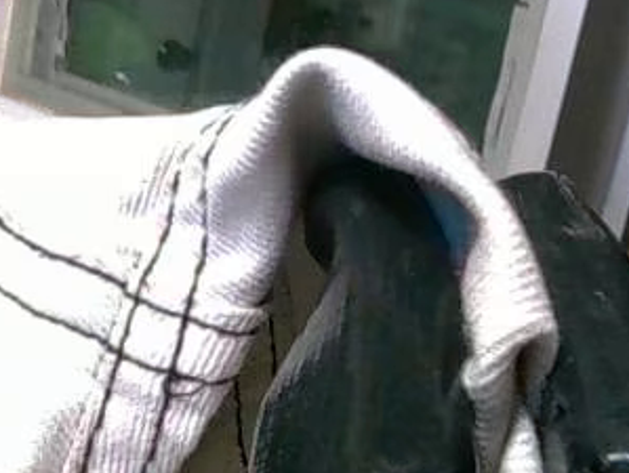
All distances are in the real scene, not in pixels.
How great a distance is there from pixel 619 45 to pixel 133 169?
485mm

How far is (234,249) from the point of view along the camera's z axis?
0.297 feet

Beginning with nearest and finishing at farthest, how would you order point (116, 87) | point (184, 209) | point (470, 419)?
point (470, 419) → point (184, 209) → point (116, 87)

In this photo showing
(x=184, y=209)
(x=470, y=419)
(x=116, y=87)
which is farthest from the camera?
(x=116, y=87)

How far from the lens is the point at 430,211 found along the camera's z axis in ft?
0.26

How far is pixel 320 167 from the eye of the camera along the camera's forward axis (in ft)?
0.29

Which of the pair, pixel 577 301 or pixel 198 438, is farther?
pixel 198 438

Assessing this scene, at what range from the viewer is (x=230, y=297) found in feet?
0.30

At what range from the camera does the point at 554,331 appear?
0.205 feet

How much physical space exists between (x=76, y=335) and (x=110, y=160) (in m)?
0.02

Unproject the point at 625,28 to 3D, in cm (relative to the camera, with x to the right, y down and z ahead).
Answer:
(19.9, -13.2, 51.9)

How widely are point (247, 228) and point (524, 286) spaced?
35 mm

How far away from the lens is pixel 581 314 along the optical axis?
0.06 metres

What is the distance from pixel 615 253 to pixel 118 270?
0.171ft

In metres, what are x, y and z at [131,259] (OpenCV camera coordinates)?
(-0.019, 0.002, 0.095)

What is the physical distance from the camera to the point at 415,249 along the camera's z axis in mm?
73

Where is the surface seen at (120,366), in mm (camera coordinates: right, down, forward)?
(-20, 13, 91)

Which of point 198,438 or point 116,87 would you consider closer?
point 198,438

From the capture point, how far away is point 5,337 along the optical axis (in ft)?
0.33

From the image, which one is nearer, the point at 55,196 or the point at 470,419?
the point at 470,419

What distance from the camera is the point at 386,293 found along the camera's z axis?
0.222ft

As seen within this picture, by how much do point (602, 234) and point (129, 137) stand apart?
0.06m

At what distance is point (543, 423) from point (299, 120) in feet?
0.12
